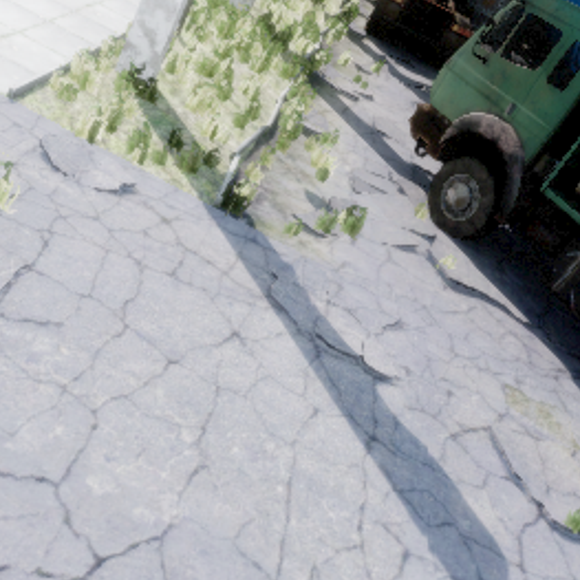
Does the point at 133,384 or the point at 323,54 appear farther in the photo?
the point at 323,54

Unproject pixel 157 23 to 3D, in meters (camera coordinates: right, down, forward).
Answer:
(-2.00, -4.05, 10.06)

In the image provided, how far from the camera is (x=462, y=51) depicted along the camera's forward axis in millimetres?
11028

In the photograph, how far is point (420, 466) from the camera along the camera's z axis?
694cm

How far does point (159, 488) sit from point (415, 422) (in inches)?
119

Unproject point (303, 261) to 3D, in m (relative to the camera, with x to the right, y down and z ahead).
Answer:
(0.12, -0.40, 8.58)

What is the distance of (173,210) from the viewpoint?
27.1 feet

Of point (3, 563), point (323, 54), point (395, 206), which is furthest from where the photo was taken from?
point (323, 54)

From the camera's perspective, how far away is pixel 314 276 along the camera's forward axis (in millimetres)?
8529

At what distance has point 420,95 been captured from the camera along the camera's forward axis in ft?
57.6

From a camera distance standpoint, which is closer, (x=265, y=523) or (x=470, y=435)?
(x=265, y=523)

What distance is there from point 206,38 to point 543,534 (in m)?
10.4

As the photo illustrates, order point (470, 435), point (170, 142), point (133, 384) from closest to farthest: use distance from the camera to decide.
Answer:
point (133, 384), point (470, 435), point (170, 142)

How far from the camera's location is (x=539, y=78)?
394 inches

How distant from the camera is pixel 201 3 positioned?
47.3ft

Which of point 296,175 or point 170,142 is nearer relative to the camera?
point 170,142

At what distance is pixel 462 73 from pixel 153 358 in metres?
7.33

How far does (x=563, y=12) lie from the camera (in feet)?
32.1

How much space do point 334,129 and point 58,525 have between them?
967 cm

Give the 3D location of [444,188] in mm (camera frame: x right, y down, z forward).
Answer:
(2391, -1681, 11405)

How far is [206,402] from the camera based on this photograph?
6.20m

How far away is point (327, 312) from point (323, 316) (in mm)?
132

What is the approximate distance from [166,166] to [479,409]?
4697mm
